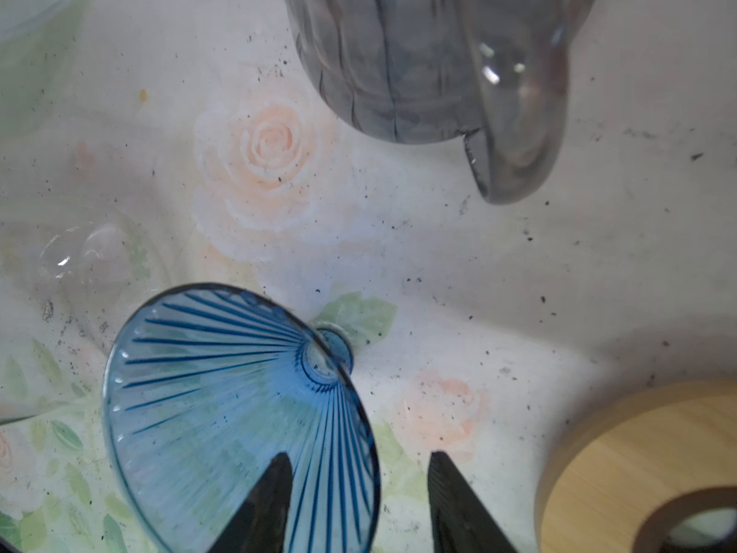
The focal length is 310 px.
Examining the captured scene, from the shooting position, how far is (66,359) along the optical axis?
0.223 meters

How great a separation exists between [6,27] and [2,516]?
0.392 m

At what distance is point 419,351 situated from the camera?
15.0 centimetres

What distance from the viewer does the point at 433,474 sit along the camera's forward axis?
0.275 ft

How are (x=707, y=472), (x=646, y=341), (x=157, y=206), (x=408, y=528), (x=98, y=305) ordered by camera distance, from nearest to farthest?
(x=707, y=472)
(x=646, y=341)
(x=408, y=528)
(x=157, y=206)
(x=98, y=305)

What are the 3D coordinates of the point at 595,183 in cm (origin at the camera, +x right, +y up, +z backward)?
(8.8, 3.3, -12.4)

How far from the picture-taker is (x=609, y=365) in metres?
0.129

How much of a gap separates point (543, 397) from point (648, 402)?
36 mm

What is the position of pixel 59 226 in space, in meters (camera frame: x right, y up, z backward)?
(-0.211, 0.032, -0.207)

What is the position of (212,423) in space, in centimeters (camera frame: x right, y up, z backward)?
(-6.4, -5.6, -12.1)

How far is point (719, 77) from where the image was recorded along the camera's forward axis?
112mm

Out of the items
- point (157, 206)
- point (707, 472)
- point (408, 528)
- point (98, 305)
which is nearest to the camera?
point (707, 472)

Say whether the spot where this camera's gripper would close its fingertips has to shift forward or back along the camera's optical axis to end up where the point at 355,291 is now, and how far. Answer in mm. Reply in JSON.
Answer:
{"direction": "forward", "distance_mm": 64}

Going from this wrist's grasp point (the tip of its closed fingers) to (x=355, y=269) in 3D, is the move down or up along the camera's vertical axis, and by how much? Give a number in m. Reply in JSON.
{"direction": "up", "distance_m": 0.058}

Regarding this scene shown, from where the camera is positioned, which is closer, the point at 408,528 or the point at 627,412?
the point at 627,412

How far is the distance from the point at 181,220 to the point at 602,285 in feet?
0.698

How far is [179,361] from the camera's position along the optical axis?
0.109 meters

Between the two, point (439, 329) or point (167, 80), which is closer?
point (439, 329)

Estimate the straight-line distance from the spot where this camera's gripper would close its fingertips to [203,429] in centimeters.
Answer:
6.8

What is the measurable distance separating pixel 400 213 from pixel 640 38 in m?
0.101

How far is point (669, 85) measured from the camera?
0.380ft

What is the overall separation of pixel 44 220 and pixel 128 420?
0.198m

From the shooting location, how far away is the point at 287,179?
0.159 metres

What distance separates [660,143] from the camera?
0.118 metres

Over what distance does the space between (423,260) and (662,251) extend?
0.293ft

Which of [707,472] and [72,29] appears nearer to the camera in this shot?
[707,472]

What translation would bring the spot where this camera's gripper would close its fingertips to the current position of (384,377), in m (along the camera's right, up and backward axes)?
(0.012, 0.006, -0.065)
